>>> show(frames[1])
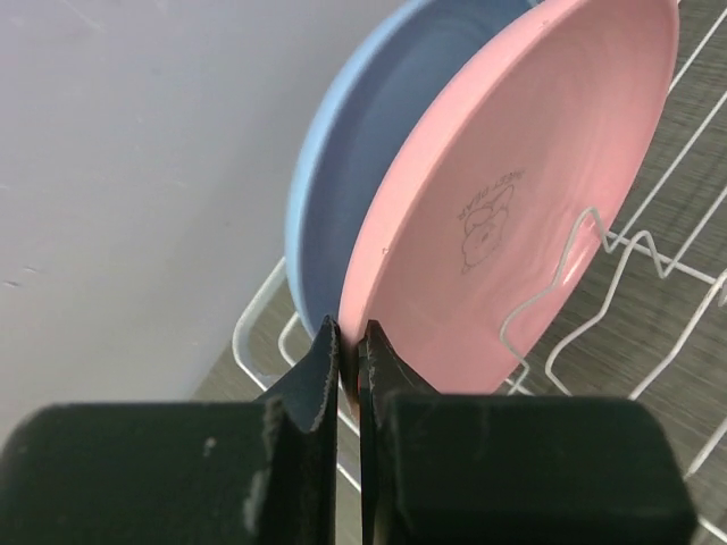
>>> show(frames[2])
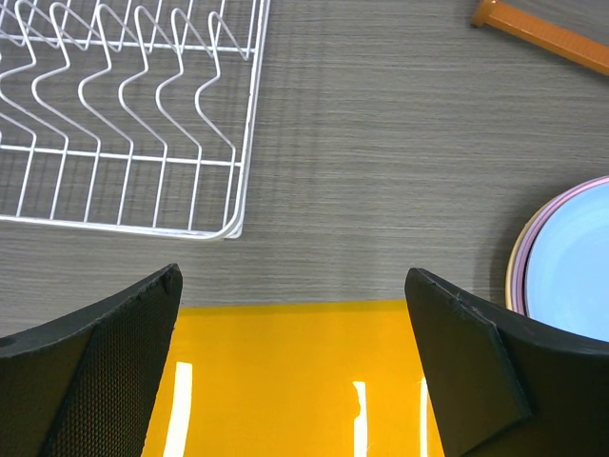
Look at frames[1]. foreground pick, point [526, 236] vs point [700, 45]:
point [526, 236]
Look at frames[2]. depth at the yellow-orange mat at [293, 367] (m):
0.303
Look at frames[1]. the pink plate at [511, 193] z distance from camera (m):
0.174
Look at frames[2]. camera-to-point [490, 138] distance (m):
0.343
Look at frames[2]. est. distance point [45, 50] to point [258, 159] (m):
0.241
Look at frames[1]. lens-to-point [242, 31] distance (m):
0.308
